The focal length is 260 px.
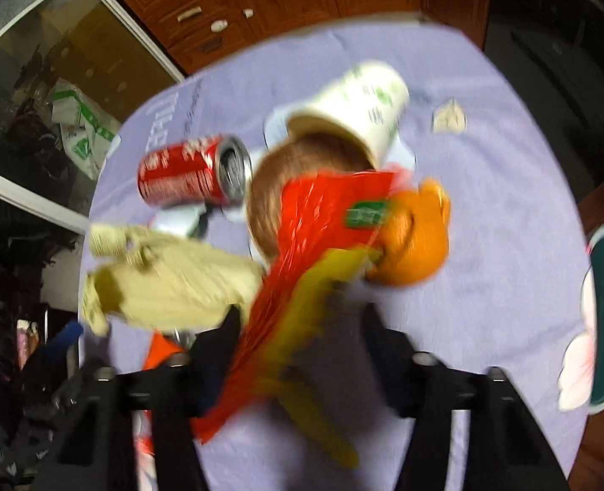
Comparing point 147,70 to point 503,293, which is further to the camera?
point 147,70

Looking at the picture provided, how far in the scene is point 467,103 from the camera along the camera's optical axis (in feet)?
0.592

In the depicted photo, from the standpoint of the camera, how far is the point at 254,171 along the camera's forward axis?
0.187m

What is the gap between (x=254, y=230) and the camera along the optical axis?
0.186 m

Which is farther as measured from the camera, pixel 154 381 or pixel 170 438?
pixel 154 381

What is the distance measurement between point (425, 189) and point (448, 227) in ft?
0.103

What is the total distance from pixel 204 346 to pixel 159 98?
42.2cm

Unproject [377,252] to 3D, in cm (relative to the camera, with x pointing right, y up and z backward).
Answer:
(4.1, -0.4, -13.9)

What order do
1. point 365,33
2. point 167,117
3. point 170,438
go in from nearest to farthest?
1. point 170,438
2. point 365,33
3. point 167,117

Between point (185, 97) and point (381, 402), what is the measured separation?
41.8cm

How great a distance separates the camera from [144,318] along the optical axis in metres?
0.159

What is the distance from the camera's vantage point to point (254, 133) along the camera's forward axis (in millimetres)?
234

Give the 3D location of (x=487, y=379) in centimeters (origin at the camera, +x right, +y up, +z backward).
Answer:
(6.2, -4.4, -6.1)

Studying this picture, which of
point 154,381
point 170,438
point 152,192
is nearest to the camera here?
point 170,438

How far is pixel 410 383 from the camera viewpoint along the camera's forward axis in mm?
69

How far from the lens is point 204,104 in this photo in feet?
0.919

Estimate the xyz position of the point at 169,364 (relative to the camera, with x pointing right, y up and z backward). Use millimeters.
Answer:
(-44, -40, -72)

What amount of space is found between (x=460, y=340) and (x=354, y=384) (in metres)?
0.078

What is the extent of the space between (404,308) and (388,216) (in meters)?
0.063

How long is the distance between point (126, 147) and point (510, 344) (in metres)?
0.512

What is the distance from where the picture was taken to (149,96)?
1.057 m

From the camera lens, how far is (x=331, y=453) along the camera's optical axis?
141 millimetres
